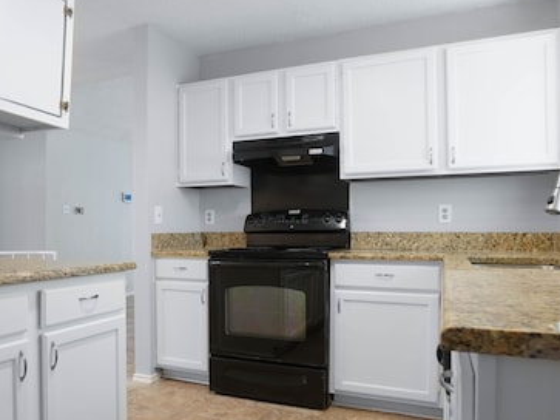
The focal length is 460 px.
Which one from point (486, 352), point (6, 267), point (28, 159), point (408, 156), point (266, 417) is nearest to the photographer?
point (486, 352)

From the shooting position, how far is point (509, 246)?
2.85 metres

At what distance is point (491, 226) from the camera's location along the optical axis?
2908mm

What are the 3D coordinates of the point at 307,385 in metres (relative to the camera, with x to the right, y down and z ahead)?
(0.15, 0.98, 2.51)

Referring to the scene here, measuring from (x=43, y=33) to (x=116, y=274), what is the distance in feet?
3.26

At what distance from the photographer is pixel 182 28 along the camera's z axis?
10.5 feet

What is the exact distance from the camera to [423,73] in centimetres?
278

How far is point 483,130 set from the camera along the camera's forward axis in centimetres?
268

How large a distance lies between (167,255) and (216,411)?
3.35ft

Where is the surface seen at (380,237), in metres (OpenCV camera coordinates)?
(0.66, 0.19, 3.09)

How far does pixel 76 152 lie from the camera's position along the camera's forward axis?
6133mm

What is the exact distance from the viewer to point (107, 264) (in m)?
1.67

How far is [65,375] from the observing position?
147 centimetres

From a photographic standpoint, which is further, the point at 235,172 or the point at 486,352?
the point at 235,172

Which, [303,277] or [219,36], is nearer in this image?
[303,277]

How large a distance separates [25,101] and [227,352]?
5.62 ft

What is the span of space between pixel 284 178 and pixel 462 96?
123 cm

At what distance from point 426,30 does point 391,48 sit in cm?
24

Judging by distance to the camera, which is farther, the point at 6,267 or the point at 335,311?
the point at 335,311

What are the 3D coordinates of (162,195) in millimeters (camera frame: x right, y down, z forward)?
(-810, -93, 3153)

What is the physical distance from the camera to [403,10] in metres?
2.98

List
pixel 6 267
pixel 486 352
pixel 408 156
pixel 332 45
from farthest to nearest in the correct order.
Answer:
pixel 332 45
pixel 408 156
pixel 6 267
pixel 486 352

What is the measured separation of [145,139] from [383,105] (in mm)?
1521
